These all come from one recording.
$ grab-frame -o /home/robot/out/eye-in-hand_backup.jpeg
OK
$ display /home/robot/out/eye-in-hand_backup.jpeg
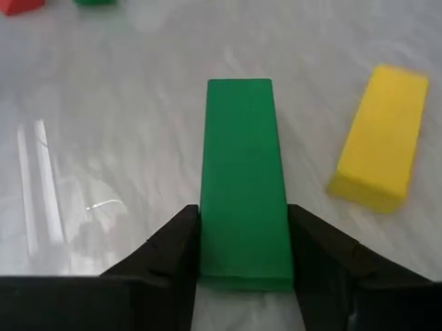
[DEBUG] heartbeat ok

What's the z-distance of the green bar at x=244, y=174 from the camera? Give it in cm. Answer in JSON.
{"value_cm": 10.4}

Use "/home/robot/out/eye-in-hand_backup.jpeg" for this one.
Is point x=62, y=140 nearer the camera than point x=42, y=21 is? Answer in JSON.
{"value": true}

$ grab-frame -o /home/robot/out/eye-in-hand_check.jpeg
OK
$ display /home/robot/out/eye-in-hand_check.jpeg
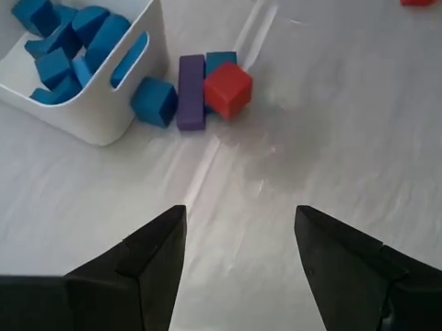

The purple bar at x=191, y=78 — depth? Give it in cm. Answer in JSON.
{"value_cm": 28.0}

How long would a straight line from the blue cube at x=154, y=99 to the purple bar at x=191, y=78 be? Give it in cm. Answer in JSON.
{"value_cm": 4.5}

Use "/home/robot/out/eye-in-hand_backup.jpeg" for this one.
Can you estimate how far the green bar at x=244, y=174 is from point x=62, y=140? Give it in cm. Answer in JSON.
{"value_cm": 9.3}

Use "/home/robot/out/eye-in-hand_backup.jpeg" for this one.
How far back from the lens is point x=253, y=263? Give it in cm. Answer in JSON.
{"value_cm": 8.6}

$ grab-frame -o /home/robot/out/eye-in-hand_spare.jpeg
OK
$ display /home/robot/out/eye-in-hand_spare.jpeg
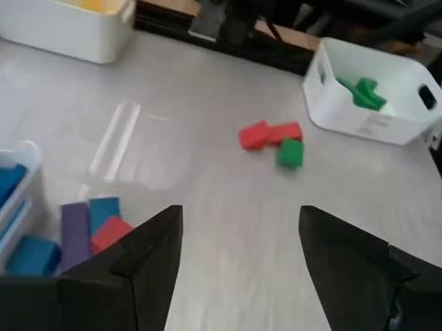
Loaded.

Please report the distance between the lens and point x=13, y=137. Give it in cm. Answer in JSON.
{"value_cm": 32.9}

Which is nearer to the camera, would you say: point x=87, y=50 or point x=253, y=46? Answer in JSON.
{"value": "point x=87, y=50"}

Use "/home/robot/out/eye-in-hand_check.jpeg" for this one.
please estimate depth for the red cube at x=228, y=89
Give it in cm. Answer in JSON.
{"value_cm": 23.7}

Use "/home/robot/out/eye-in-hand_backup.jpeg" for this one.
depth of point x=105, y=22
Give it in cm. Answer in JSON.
{"value_cm": 19.9}

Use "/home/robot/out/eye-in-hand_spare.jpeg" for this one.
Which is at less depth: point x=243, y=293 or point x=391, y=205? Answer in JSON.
{"value": "point x=243, y=293"}

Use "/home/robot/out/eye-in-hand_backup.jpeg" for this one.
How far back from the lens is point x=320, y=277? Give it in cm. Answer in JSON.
{"value_cm": 7.4}

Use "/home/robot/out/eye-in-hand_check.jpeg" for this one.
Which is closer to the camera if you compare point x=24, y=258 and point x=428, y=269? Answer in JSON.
{"value": "point x=428, y=269"}

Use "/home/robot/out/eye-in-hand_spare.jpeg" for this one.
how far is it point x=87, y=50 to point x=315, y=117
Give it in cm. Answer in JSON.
{"value_cm": 35.8}

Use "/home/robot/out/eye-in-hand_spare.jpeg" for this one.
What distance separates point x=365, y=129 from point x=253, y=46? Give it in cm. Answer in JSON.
{"value_cm": 24.6}

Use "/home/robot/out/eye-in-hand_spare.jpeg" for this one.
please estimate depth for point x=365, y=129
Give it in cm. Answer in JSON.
{"value_cm": 47.6}

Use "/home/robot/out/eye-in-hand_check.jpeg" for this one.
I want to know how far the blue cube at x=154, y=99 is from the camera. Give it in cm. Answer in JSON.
{"value_cm": 25.6}

